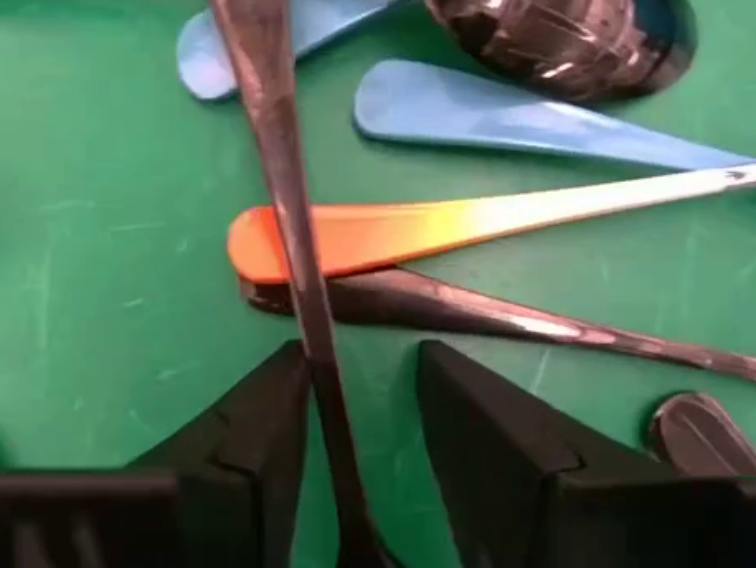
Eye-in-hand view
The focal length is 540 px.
### the 3d offset from hand to the orange-red handle at pixel (443,230) in hand frame
right: 0.011 metres / up: 0.031 metres / back: 0.009 metres

### In the gripper frame, how far must I translate up or down so I'm aligned with the dark metal spoon handle at pixel (283,222)?
up: 0.032 metres

### In the left-right direction, how far is the dark metal spoon handle at pixel (283,222) from the fingers?
left: 0.016 metres

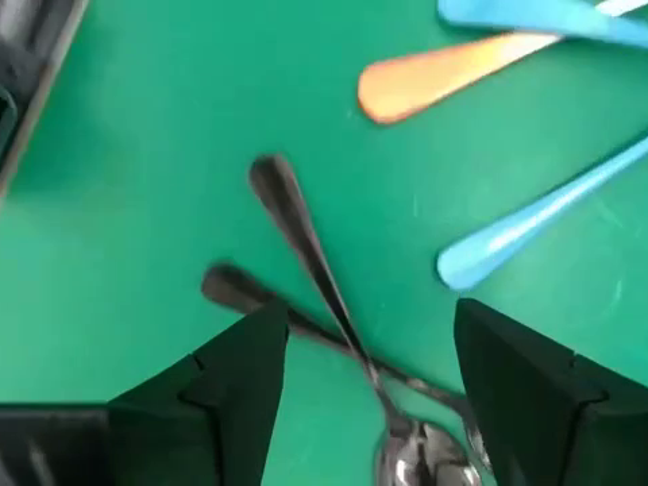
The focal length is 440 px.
### the 3d offset from hand to the orange-handled spoon at pixel (455,74) in hand frame
right: 0.039 metres / up: 0.058 metres / forward: 0.086 metres

